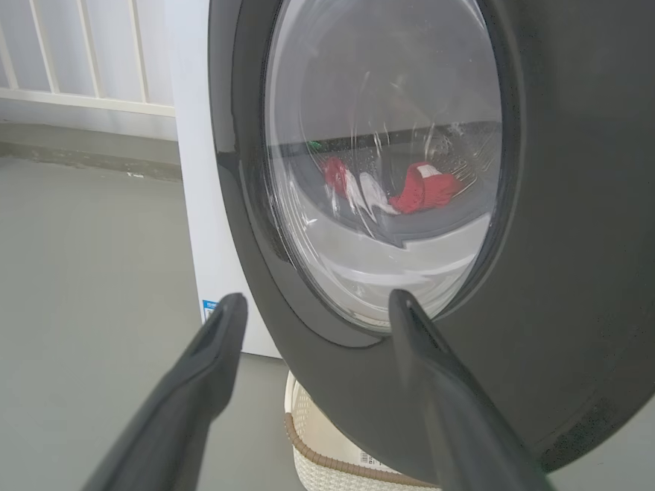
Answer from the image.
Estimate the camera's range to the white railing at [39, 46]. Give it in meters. I'd say 1.052 m.
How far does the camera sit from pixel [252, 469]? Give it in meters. Depth: 0.471 m.
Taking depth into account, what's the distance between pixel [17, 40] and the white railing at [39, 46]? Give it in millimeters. That's roughly 70 mm.
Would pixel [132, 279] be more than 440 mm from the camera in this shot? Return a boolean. true
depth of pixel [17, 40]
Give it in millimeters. The depth is 1047 mm.
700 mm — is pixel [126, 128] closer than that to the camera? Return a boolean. false
